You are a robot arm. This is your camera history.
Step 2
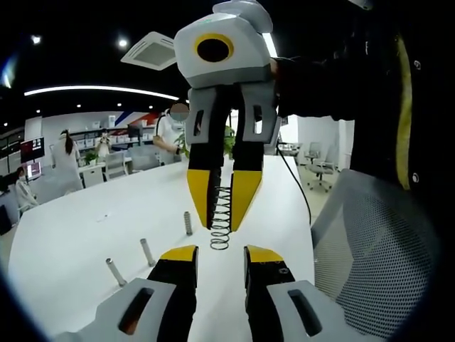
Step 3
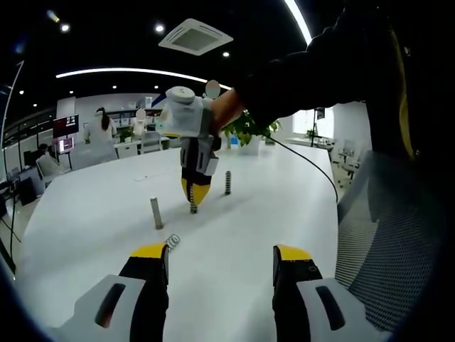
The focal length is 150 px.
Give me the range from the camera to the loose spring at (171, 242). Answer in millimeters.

203

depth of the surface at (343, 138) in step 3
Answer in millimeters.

3643

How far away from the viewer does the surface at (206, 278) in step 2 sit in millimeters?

200

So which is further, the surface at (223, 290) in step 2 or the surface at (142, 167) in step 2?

surface at (142, 167) in step 2

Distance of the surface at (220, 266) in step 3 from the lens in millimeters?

167

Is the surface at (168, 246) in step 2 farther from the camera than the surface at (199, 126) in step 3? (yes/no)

Yes.

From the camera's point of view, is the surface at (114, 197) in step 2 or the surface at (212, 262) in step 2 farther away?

surface at (114, 197) in step 2

